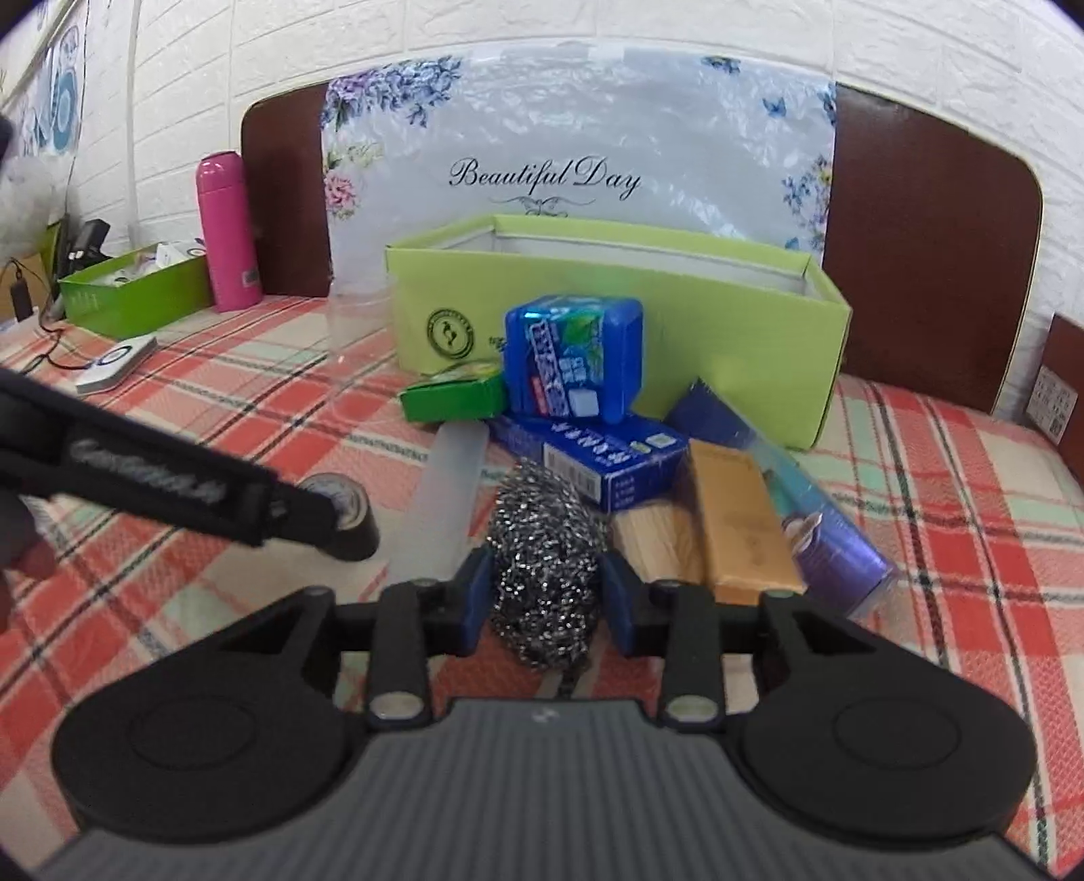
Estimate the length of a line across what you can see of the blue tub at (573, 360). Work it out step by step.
True span: about 6.8 cm
Edges: (503, 357), (643, 362)
Apparent span = sqrt((643 - 503)^2 + (362 - 357)^2) = 140 px
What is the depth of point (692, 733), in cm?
5.4
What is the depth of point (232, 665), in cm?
5.7
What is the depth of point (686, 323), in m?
0.251
